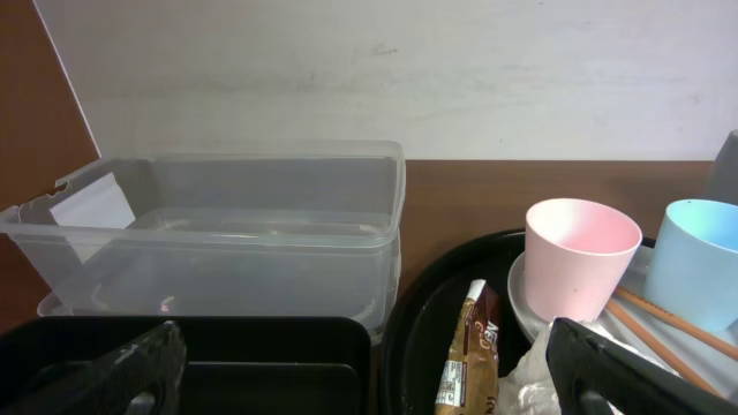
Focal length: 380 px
What's the image-vertical offset of the plate at pixel x=710, y=363 from the gripper's line in the wrist camera?
14.7 cm down

Work out how far the blue cup at pixel x=690, y=287 is from the camera's viewpoint.
about 27.2 cm

Find: distance between gripper tips and the pink cup at pixel x=582, y=236.
about 26.8 cm

Please report the left/right offset of the blue cup at pixel x=690, y=287 from the gripper.
23.5 cm right

The gripper must shift which way to line up with the plate at pixel x=710, y=363, left or right?
right

At what distance from the camera does the plate at pixel x=710, y=363 appear?
about 26.8 cm

